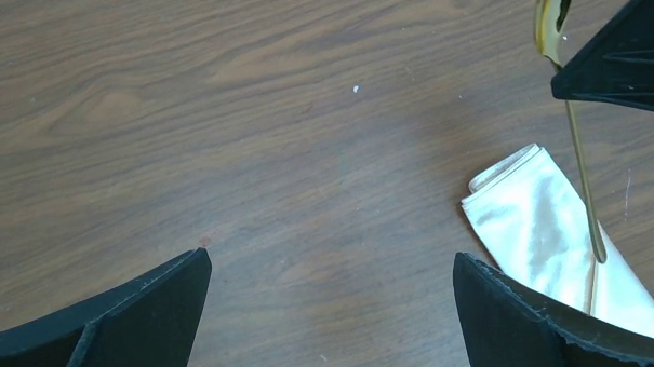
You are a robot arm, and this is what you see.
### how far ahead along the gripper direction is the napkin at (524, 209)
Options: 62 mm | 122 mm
122 mm

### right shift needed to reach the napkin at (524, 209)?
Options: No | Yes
Yes

